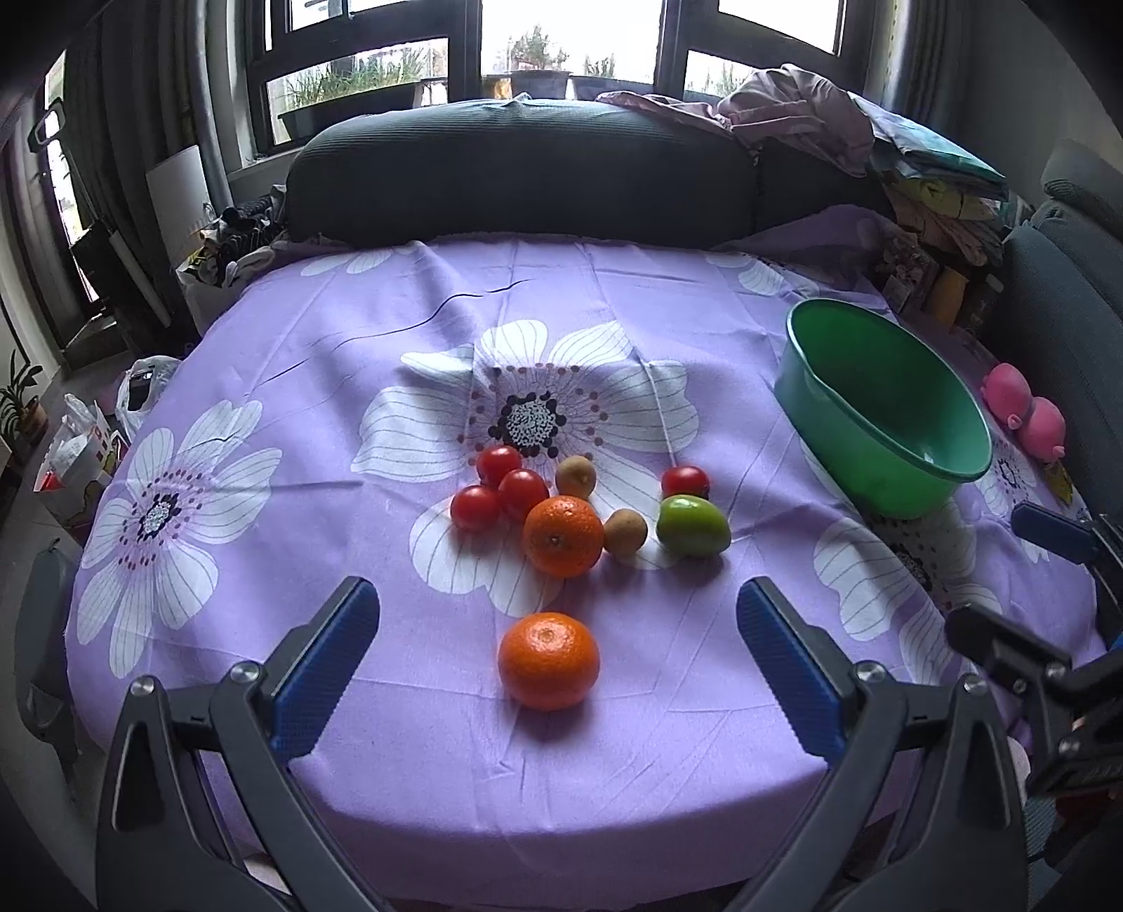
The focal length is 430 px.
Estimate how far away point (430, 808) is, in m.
0.120
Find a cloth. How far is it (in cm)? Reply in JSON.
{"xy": [309, 445], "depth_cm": 26.5}
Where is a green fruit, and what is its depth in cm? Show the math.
Pixel: (692, 527)
Edge pixels: (688, 556), (701, 499)
Apparent size = sqrt((701 - 688)^2 + (556 - 499)^2) = 58 px
True size ≈ 3.2 cm
Depth = focal length * true size / apparent size = 430 * 3.2 / 58 = 23.7 cm
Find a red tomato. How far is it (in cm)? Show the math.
Pixel: (474, 511)
Edge pixels: (450, 508), (500, 508)
Apparent size = 500 - 450 = 50 px
True size ≈ 2.9 cm
Depth = focal length * true size / apparent size = 430 * 2.9 / 50 = 24.9 cm
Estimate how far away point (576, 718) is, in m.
0.165
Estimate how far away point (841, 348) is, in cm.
33.0
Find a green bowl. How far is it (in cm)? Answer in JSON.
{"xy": [875, 403], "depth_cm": 32.9}
